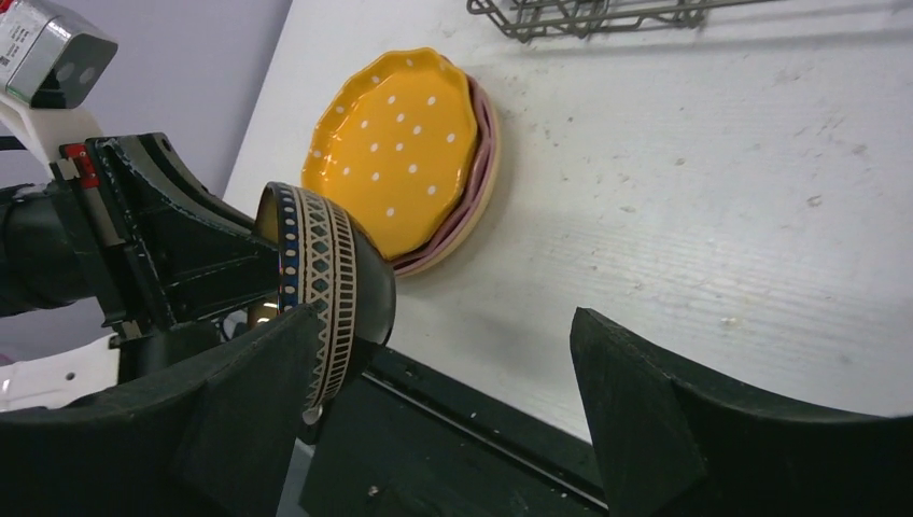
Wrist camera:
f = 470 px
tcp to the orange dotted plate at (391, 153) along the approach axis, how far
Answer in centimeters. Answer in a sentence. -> Only counting the approach direction, the orange dotted plate is forward of the fingertip plane by 25.1 cm.
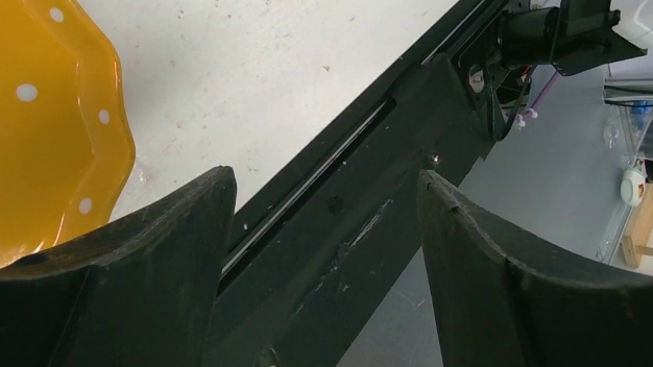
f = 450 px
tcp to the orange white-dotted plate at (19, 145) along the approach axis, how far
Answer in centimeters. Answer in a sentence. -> Only counting the approach direction, the orange white-dotted plate is forward of the fingertip plane by 3.0 cm.
